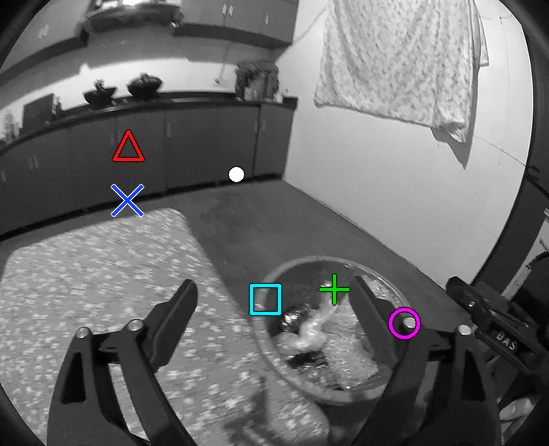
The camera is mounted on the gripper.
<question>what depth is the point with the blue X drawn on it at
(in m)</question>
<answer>1.406m</answer>
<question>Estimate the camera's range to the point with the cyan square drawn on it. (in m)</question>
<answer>0.287m</answer>
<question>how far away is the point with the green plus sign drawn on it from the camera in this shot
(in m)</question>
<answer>0.356m</answer>
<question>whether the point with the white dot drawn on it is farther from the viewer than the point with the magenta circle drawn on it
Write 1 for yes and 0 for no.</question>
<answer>1</answer>
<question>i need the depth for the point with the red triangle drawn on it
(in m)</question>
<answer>1.164m</answer>
